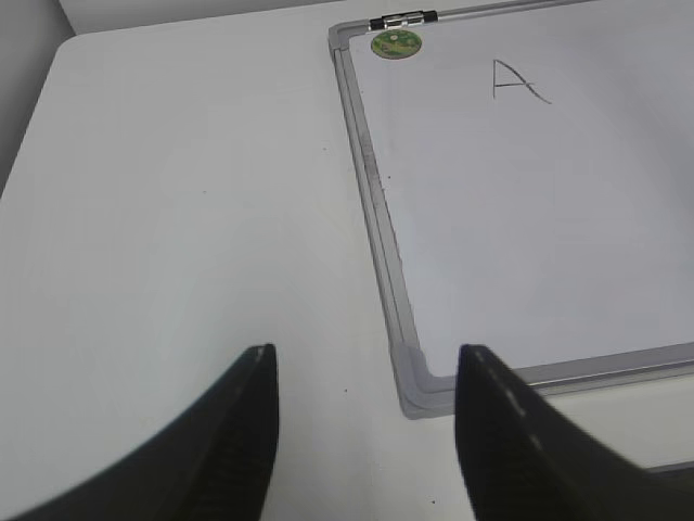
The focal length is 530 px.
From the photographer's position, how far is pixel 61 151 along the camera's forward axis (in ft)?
1.744

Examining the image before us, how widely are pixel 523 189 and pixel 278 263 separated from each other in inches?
8.33

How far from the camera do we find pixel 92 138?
21.28 inches

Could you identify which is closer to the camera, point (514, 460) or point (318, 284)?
point (514, 460)

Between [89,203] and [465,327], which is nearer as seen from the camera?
[465,327]

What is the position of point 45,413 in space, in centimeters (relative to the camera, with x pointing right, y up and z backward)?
(-20.5, -11.5, -36.5)

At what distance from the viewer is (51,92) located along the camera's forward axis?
0.595 metres

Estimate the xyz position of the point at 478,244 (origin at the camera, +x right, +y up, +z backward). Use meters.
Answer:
(0.102, -0.002, -0.415)

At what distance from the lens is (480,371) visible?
4.10 inches

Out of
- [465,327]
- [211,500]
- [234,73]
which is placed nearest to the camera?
[211,500]

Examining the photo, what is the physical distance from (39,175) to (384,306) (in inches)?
14.17

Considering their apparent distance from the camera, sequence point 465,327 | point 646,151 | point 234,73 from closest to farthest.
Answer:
point 465,327 < point 646,151 < point 234,73

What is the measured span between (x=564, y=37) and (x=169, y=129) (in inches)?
16.62

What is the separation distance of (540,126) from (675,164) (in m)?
0.113

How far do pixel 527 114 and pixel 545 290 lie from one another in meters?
0.194

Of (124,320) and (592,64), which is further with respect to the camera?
(592,64)

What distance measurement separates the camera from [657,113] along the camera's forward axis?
48.8cm

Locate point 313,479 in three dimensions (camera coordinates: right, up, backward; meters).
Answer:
(-0.020, -0.143, -0.326)

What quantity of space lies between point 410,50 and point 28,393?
1.546 ft

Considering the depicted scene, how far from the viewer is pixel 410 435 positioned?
337 millimetres

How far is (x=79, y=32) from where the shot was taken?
721 mm

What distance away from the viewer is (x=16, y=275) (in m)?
0.440

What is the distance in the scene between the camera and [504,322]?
372 mm
